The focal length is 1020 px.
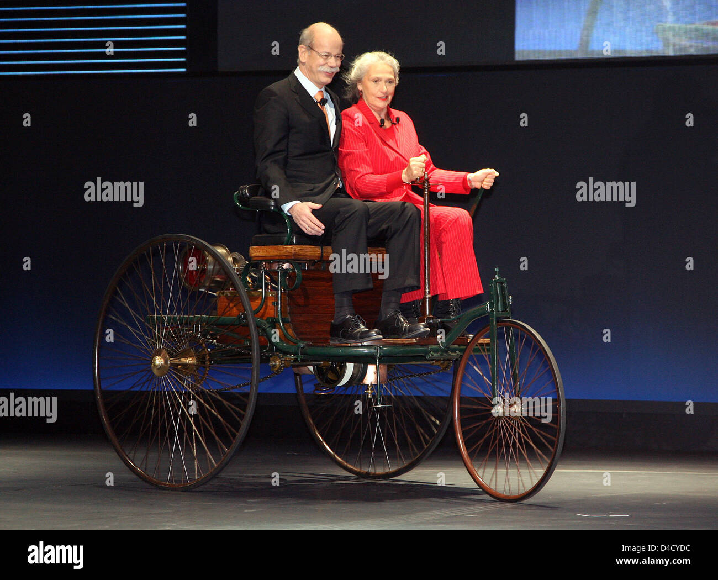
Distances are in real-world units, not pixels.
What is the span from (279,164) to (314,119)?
9.2 inches

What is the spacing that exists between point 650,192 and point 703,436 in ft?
4.55

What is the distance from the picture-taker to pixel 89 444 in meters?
5.79

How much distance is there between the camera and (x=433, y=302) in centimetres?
410

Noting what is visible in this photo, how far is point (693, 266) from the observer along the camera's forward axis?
18.7 feet

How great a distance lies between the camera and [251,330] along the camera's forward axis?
368 centimetres

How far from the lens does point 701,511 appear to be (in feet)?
11.4

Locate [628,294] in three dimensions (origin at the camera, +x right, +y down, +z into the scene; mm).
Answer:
(1531, 24, 5793)

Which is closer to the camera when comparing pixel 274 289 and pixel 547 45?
pixel 274 289

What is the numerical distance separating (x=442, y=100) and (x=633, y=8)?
3.90 ft

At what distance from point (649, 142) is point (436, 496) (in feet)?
9.44

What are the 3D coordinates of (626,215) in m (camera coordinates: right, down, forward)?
(1.52, -0.42, 5.80)

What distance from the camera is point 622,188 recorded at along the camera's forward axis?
19.0 feet

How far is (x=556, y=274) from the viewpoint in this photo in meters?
5.89

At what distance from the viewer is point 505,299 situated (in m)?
3.62

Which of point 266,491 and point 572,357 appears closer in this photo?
point 266,491

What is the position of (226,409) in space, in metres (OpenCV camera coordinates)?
(-0.82, 0.74, 6.34)

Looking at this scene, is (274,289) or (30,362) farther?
(30,362)

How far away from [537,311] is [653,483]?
1.81m

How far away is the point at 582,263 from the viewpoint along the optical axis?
585 cm
